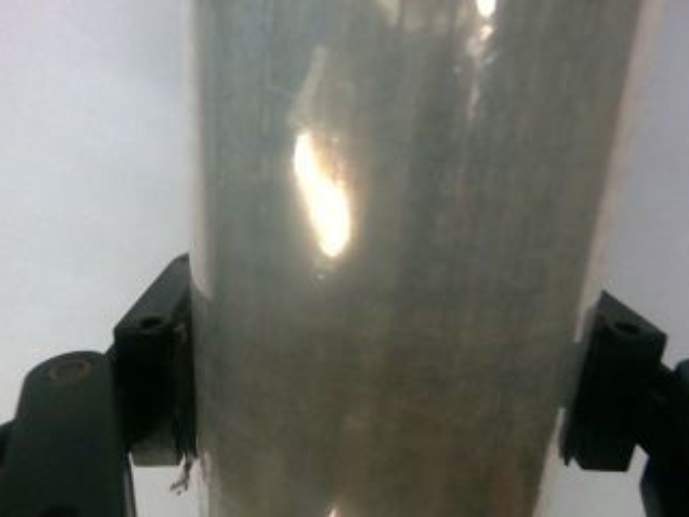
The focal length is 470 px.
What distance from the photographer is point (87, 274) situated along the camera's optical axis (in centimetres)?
17.5

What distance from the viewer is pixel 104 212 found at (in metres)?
0.168

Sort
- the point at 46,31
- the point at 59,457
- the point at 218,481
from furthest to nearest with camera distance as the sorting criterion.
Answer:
the point at 46,31 → the point at 218,481 → the point at 59,457

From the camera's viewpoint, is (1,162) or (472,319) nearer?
(472,319)

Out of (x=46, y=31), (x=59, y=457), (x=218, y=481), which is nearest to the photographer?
(x=59, y=457)

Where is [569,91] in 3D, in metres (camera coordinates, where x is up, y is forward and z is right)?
(0.020, 0.056, 0.026)

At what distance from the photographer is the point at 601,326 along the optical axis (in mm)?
78

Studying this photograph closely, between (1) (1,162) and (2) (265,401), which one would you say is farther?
(1) (1,162)

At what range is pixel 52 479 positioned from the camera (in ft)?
0.159

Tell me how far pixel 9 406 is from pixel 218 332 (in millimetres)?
186

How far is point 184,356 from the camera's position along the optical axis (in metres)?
0.076

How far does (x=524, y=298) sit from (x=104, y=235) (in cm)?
15.8

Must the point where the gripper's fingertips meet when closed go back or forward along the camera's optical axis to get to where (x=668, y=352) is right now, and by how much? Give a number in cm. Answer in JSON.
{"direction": "forward", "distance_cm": 4.9}

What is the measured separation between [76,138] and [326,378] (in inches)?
5.84

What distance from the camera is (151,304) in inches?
3.05

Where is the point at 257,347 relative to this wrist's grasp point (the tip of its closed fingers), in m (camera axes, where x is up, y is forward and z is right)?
(-0.004, -0.046, -0.014)

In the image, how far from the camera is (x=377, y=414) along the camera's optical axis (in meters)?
0.066

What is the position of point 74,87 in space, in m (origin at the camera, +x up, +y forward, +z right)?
(0.060, 0.158, -0.095)

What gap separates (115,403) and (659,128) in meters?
0.163

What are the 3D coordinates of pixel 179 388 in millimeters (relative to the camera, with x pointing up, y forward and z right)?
(-21, 75, -27)

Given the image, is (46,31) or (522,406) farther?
(46,31)

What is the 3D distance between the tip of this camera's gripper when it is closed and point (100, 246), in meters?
0.112

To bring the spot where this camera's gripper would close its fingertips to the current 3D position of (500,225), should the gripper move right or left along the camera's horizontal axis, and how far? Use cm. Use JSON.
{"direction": "right", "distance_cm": 1.8}

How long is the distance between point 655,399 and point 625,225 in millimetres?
97

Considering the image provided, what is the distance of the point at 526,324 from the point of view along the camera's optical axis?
0.064 meters

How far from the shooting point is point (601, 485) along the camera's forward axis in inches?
6.98
